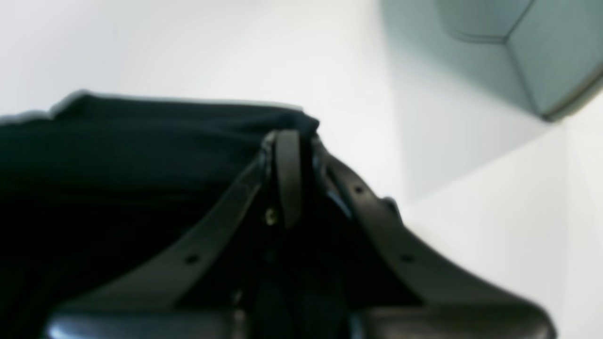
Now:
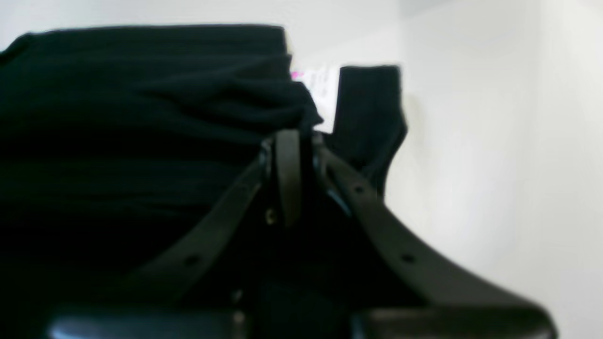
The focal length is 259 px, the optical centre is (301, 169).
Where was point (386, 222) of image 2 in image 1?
on the gripper
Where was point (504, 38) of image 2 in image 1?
[524, 225]
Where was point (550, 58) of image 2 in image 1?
[578, 248]
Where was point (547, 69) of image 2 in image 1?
[577, 263]
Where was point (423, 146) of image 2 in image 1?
out of view
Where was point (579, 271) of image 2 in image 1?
out of view
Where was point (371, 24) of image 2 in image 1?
hidden
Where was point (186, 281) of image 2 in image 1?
on the gripper
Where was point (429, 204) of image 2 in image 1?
out of view
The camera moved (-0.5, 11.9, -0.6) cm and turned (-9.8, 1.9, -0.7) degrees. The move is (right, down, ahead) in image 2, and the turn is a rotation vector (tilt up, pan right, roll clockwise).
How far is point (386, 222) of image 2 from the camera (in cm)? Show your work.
Same point in image 1: it moves with the camera, so can't triangulate
Depth ≈ 6.9 cm
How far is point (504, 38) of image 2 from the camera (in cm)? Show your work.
Same point in image 1: (524, 225)
Lens distortion: small
With the camera's turn undone = (524, 225) rotated by (9.8, -1.9, 0.7) degrees = (504, 181)
Parallax in y = 181 - 38 = 143 px
Pixels from centre = 181 - 169 = 12 px
Depth = (focal length * move down - pixels from centre * move ahead) / parallax = (259 * 11.9 - 12 * (-0.6)) / 143 = (3082.1 - (-7.2)) / 143 = 3089.3 / 143 = 21.6 cm
